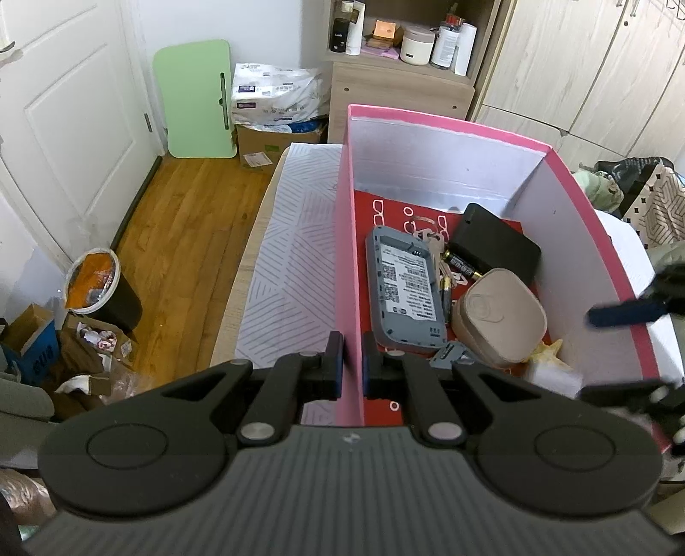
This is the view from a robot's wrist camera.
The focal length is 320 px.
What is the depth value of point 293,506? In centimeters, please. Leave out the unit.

4.1

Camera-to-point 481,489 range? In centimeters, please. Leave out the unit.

4.2

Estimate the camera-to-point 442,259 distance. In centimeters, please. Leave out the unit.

26.9

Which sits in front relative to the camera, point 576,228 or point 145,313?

point 576,228

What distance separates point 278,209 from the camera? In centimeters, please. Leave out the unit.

29.7

